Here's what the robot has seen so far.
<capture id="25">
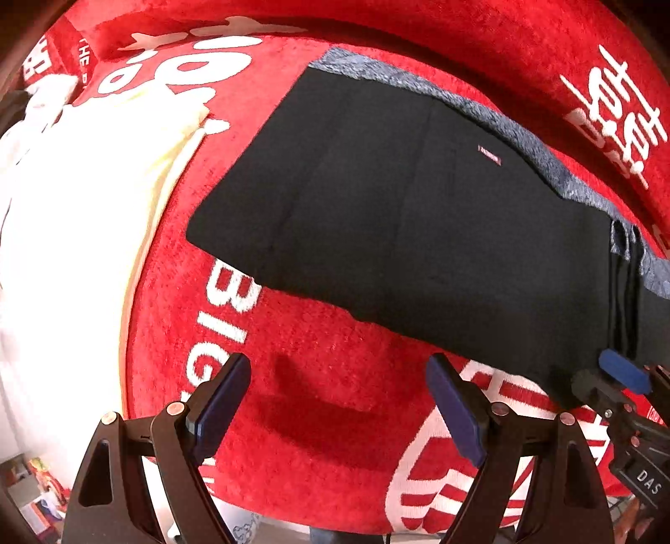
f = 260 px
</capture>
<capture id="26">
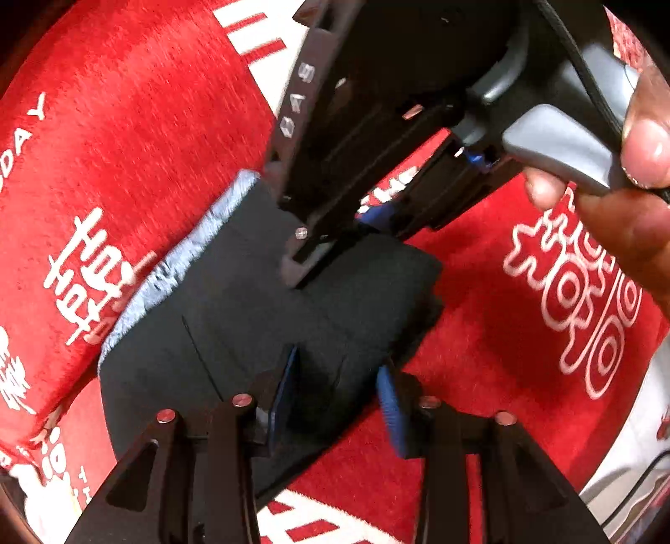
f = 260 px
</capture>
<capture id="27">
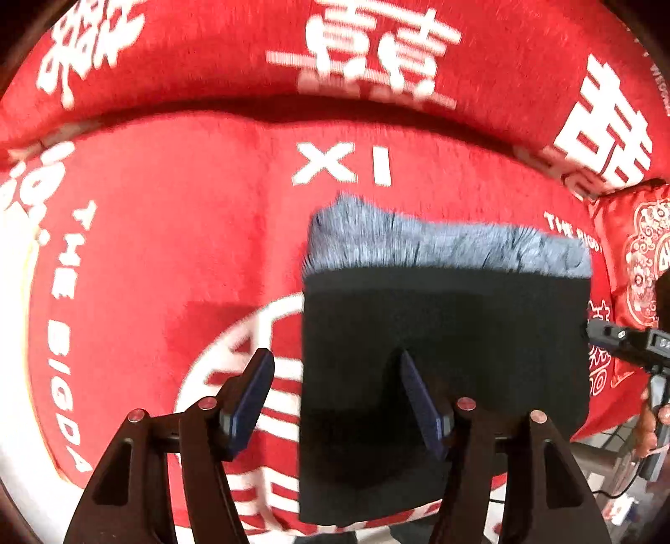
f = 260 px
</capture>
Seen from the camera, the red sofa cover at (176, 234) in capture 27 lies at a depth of 185 millimetres.
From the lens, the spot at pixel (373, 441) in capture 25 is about 158 millimetres away.
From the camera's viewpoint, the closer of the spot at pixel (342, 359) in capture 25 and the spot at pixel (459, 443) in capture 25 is the spot at pixel (459, 443) in capture 25.
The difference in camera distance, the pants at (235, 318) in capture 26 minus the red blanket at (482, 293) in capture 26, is -26 millimetres.
